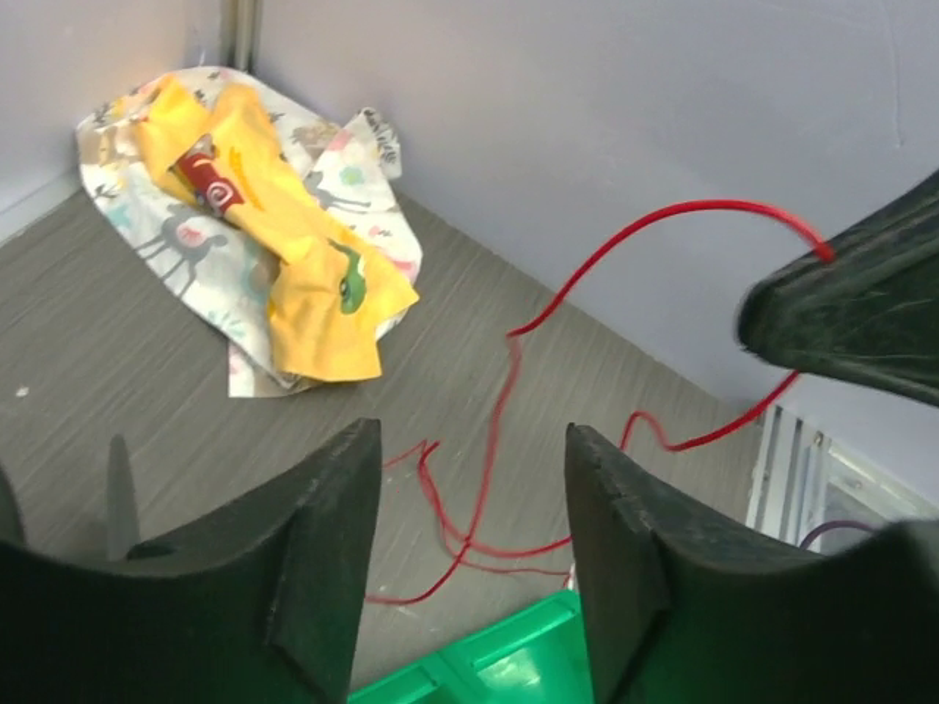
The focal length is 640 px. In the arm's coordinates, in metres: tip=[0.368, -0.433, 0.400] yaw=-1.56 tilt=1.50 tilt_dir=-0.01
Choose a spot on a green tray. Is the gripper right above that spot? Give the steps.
Green tray: pixel (521, 660)
Spot straight below the gripper: (298, 679)
Error right in the picture ≈ 0.166 m
Error up in the picture ≈ 0.021 m
Picture right, in the arm's axes = (cos(yaw), sin(yaw)) = (cos(-1.56), sin(-1.56)) = (0.011, -1.000)
Picture up, in the arm's axes = (-sin(yaw), cos(yaw)) = (1.000, 0.011)
Move = error right · picture right + error up · picture up = 0.166 · (0.011, -1.000) + 0.021 · (1.000, 0.011) = (0.023, -0.166) m
New position = tip + move = (0.368, -0.433) + (0.023, -0.166) = (0.391, -0.599) m
Length of the move = √(0.023² + (-0.166)²) = 0.168 m
Lined up (within 0.02 m)? 0.168 ≥ 0.02, so no
